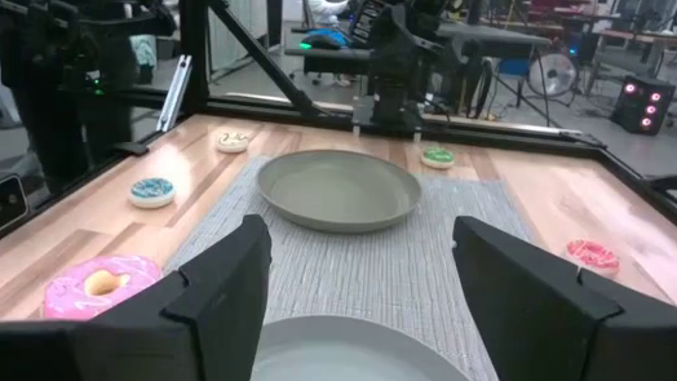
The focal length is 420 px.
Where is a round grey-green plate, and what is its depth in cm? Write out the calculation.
Location: (340, 191)
Opposite edges: (258, 186), (420, 196)
Size in the image = √((420 - 258)² + (196 - 186)²) = 162 px
Actual size ≈ 18.8 cm
Depth = focal length × actual size / size in the image = 420 × 18.8 / 162 = 48.7 cm
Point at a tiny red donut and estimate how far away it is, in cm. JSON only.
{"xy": [589, 255], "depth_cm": 41.6}
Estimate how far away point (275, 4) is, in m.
5.052
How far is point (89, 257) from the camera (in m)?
0.374
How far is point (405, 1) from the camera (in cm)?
59.4
